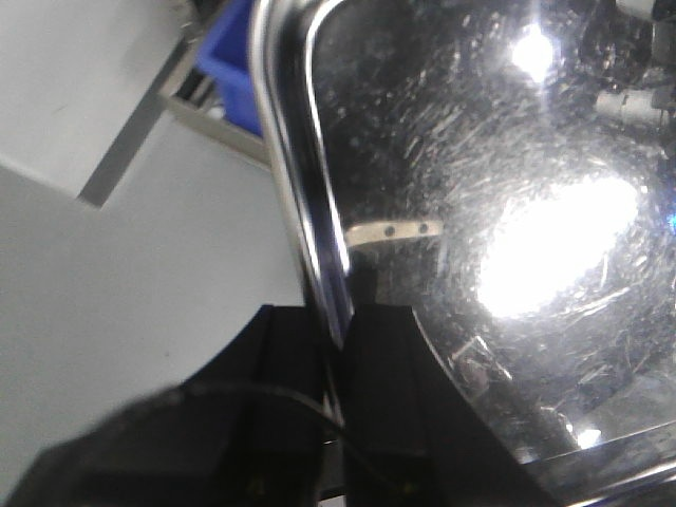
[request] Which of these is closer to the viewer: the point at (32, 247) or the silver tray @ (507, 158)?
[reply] silver tray @ (507, 158)
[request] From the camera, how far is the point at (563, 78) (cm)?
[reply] 14
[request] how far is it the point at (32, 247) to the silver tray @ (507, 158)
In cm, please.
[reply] 119
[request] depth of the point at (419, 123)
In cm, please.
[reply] 13
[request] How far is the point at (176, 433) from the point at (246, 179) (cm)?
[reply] 108
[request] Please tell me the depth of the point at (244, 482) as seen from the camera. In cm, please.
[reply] 7
